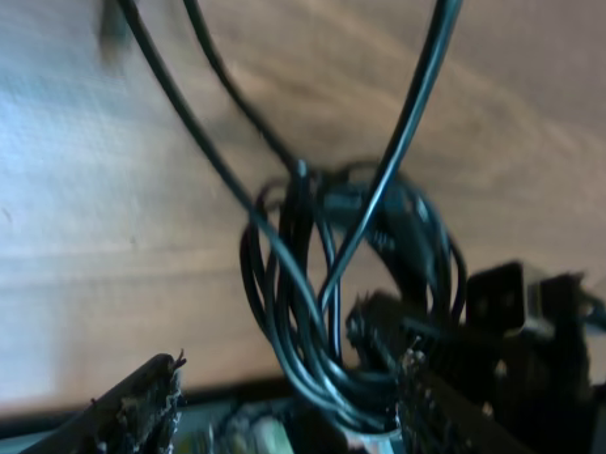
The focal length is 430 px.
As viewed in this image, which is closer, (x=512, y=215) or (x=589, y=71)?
(x=589, y=71)

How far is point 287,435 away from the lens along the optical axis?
1.501 feet

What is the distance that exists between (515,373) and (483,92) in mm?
174

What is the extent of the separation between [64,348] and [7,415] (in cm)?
9.7

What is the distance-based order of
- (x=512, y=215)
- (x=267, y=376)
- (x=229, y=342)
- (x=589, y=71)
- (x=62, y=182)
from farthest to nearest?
(x=267, y=376) → (x=512, y=215) → (x=229, y=342) → (x=589, y=71) → (x=62, y=182)

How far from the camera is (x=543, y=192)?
0.410 metres

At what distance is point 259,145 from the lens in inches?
9.05

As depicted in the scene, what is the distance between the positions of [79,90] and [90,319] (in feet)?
0.553

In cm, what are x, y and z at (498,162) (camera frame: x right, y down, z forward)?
(15.4, -5.1, 33.8)

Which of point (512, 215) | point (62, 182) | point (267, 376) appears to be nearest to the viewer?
point (62, 182)

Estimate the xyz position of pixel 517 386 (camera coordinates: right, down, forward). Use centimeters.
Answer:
(9.0, 6.7, 17.8)

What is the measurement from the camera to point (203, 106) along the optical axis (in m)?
0.199

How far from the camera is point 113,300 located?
0.902 feet

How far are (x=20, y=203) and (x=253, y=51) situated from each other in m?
0.131

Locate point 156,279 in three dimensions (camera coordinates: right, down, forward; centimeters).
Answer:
(-9.6, 3.4, 27.7)

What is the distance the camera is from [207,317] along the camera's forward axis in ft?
1.100

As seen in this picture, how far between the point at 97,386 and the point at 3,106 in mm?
262

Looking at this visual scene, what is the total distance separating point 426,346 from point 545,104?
220 mm

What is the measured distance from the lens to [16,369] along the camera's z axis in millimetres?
288

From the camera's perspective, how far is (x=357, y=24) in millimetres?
200

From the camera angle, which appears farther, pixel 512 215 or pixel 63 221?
pixel 512 215

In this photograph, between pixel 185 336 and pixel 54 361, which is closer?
pixel 54 361

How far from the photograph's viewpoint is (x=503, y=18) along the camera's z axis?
23.3 cm
